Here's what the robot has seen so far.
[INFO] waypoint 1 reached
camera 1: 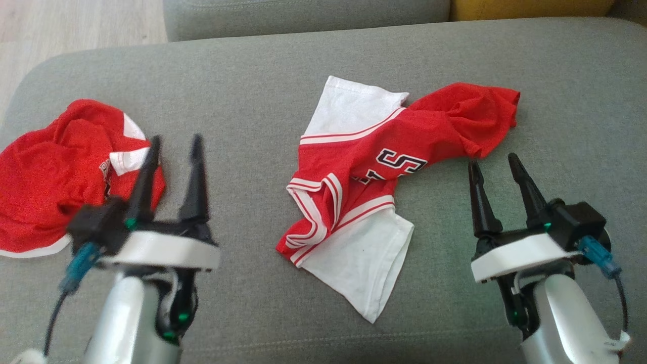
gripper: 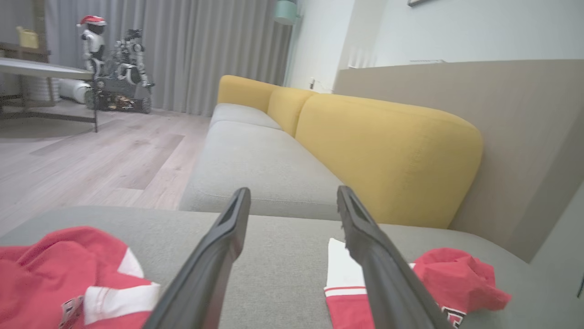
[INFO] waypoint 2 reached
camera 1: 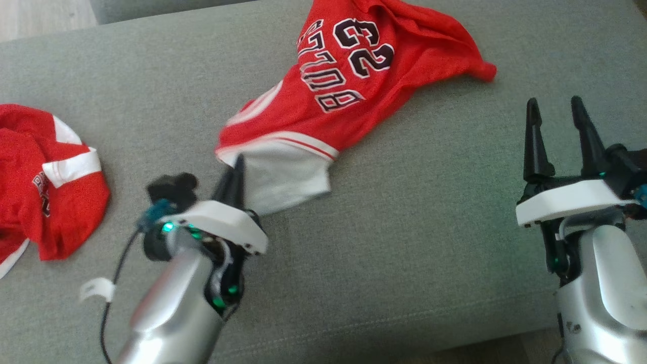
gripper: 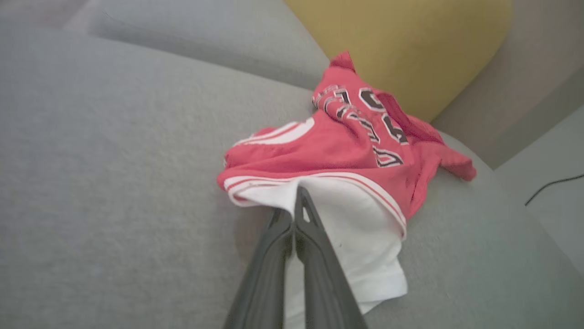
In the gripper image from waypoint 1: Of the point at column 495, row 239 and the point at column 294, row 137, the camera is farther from the point at column 294, row 137.
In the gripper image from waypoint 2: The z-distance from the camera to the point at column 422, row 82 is 56.3 centimetres.
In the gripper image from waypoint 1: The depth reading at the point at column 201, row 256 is 7.2 centimetres.
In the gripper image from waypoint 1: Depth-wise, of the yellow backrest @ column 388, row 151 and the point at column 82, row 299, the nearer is the point at column 82, row 299.
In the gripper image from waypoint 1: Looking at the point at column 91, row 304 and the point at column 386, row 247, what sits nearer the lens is the point at column 386, row 247.
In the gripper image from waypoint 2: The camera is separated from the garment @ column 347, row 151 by 18.8 centimetres.
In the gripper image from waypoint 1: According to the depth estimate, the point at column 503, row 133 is 69.6 centimetres from the camera.
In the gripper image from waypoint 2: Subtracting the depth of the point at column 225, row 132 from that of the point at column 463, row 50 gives 31.8 centimetres.
